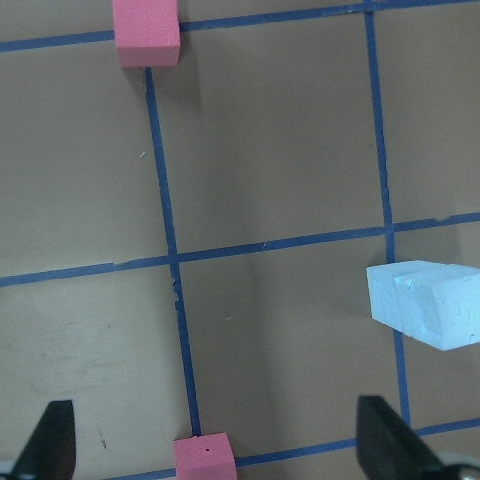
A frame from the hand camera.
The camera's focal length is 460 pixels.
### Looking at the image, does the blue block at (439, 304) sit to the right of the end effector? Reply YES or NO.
YES

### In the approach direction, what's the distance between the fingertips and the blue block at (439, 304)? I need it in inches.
Approx. 10 inches

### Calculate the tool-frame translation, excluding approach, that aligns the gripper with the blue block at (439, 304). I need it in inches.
9 inches to the right; 1 inch down

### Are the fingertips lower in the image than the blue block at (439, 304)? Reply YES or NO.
YES

